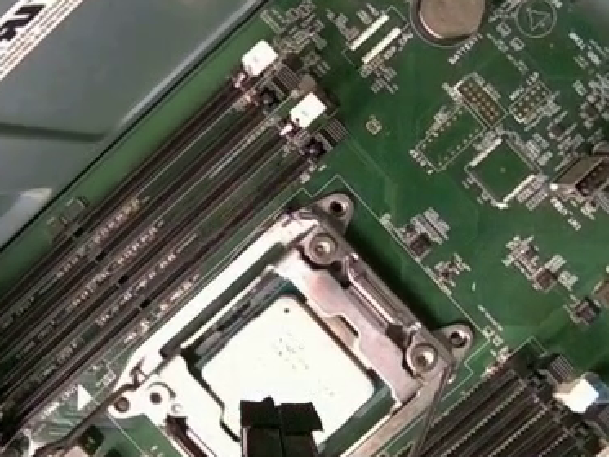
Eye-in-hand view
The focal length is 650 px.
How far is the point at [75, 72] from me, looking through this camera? 12.3 centimetres
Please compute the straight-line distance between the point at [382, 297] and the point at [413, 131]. 5.3 centimetres
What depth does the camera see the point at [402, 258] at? 20.9 centimetres
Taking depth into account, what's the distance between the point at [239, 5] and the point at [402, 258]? 9.3 centimetres
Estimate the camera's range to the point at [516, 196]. 20.8 centimetres
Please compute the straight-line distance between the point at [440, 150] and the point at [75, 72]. 12.0 centimetres
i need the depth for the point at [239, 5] 18.7 centimetres
